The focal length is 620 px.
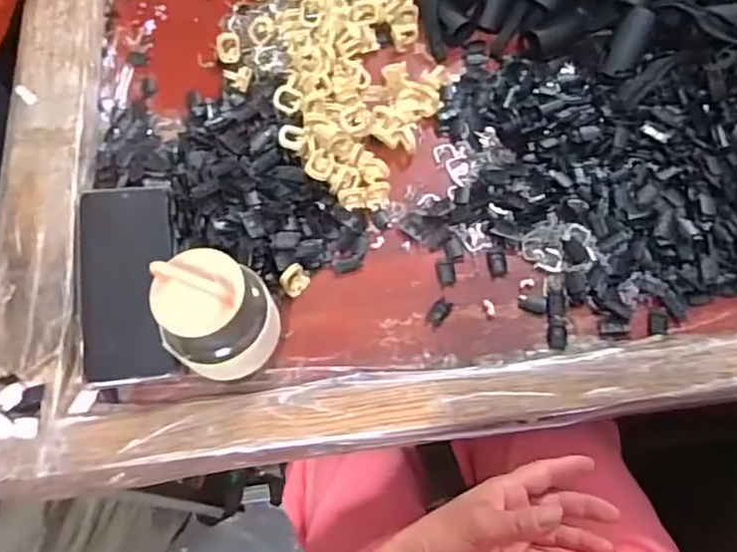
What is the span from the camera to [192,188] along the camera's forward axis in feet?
1.691

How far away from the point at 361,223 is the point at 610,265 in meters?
0.207

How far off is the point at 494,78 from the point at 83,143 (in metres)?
0.371

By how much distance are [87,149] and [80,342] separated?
176 mm

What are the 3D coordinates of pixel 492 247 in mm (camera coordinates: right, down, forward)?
(103, -24, 514)

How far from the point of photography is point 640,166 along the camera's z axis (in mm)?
509

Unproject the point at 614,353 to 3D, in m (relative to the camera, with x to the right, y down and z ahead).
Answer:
(0.183, 0.057, 0.457)

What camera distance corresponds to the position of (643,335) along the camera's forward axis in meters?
0.475

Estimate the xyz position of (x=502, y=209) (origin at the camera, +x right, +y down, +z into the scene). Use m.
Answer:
(0.113, -0.056, 0.521)

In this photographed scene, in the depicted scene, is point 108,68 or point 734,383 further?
point 108,68

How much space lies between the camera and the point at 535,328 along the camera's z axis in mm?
487

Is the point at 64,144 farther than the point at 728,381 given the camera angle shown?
Yes

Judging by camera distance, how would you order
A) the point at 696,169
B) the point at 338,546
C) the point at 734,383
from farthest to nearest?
the point at 338,546
the point at 696,169
the point at 734,383

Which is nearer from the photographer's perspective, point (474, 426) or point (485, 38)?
point (474, 426)

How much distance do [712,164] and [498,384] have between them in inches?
9.91

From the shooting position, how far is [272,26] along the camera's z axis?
58.7cm

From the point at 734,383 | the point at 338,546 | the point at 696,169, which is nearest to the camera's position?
the point at 734,383

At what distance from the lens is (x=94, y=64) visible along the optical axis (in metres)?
0.580

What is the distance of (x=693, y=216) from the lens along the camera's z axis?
0.493 metres

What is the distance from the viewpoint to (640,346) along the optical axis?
470 mm

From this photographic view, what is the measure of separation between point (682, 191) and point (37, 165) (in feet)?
1.768

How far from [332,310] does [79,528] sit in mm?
447

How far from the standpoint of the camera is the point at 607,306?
486 mm
